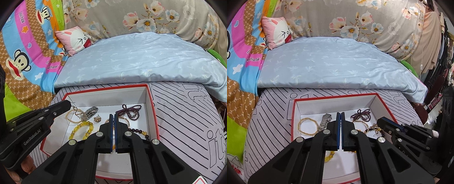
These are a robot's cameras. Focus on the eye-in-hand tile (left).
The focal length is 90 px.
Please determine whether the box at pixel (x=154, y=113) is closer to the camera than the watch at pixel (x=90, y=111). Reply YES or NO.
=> YES.
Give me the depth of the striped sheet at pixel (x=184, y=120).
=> 15.7 cm.
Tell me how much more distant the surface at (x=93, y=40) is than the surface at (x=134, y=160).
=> 87.2 cm.
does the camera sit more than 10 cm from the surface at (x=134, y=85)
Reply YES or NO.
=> YES.
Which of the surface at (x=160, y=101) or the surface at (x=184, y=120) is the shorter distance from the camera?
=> The surface at (x=184, y=120).
